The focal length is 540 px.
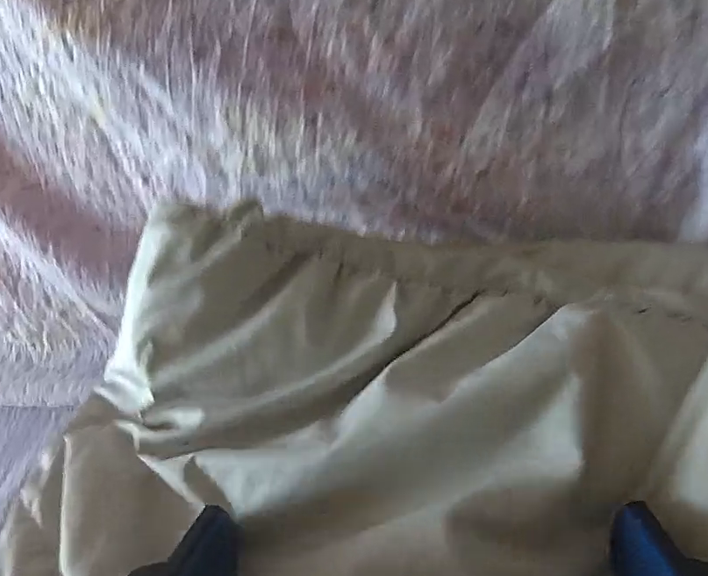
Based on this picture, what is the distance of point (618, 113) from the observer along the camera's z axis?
0.161 metres

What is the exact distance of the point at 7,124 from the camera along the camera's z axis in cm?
19.6

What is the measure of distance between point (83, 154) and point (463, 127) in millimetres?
149

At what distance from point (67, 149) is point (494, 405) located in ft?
0.636

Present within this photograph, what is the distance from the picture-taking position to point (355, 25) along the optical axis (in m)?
0.157

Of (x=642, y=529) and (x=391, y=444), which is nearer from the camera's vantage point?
(x=642, y=529)

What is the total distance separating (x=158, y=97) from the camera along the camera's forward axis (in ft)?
0.565

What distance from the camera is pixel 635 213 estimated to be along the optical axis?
6.76 inches

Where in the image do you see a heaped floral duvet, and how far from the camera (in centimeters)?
(339, 46), 16.0 centimeters

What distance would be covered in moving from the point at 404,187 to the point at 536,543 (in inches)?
4.64

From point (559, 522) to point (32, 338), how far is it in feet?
0.937

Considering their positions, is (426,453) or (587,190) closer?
(426,453)

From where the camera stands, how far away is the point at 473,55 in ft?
0.520

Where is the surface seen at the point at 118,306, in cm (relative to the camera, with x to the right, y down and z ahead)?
(-11.2, 0.6, 23.8)

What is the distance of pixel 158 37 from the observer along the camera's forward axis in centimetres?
16.1

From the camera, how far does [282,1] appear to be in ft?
0.512

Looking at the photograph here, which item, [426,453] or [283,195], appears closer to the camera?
[426,453]

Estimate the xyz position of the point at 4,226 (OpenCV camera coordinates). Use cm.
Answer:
(-17.1, -3.7, 22.2)
